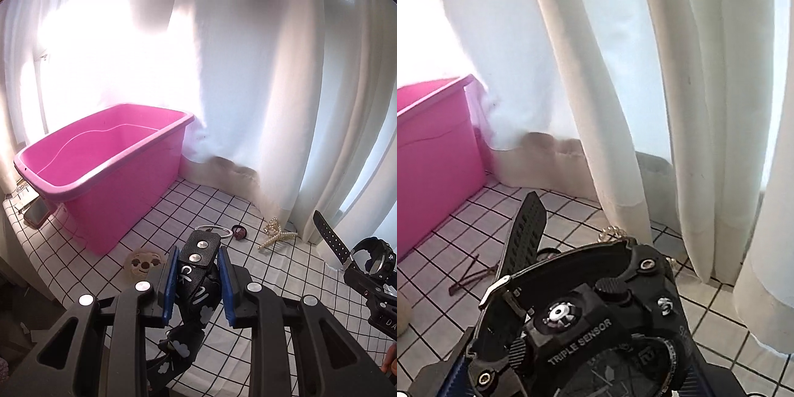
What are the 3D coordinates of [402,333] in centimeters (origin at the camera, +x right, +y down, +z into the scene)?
(-22.2, 14.7, 31.5)

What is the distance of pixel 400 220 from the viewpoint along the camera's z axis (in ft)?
1.32

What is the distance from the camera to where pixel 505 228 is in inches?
17.36

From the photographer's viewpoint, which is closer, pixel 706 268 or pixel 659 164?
pixel 706 268

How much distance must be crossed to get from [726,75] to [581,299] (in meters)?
0.21

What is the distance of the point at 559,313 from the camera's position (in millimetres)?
77

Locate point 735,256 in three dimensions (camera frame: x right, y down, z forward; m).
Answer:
(0.136, 0.052, 0.302)

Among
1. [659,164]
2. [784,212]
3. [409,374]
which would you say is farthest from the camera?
[659,164]

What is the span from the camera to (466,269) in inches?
15.29

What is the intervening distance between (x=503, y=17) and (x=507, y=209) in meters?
0.27

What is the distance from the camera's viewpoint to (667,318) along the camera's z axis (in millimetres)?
80

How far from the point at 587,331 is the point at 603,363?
1.1 centimetres

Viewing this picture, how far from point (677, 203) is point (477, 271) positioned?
0.25m

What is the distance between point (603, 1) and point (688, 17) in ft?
0.48

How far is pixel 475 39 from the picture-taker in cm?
38.5

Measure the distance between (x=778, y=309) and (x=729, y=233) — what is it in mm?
89

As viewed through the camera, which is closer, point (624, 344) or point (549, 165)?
point (624, 344)

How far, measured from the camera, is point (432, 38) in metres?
0.44

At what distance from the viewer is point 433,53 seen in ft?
1.54

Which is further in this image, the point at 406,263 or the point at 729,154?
the point at 406,263

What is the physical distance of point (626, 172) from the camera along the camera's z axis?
31.1cm

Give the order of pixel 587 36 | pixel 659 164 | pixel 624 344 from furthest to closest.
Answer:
pixel 659 164 > pixel 587 36 > pixel 624 344

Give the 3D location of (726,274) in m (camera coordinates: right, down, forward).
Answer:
(0.134, 0.072, 0.316)
